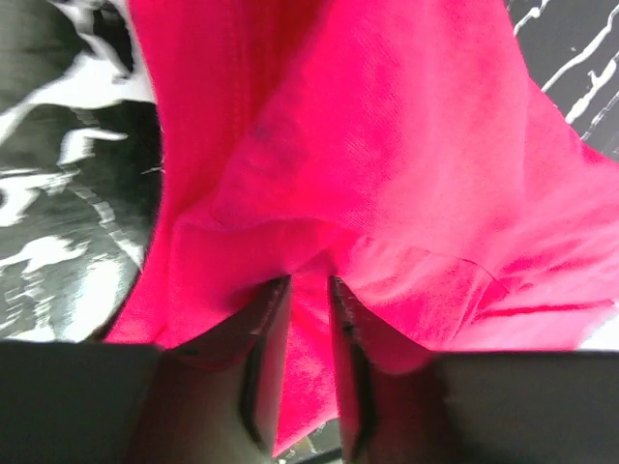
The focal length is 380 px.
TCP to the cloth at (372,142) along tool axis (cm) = 1
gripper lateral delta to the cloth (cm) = 2 right
